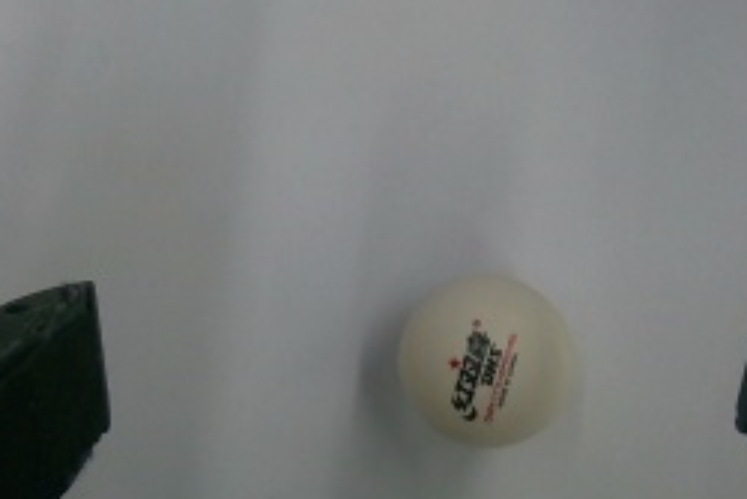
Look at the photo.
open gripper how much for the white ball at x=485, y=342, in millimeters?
around 38 millimeters
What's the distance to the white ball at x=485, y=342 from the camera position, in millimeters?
around 140 millimeters
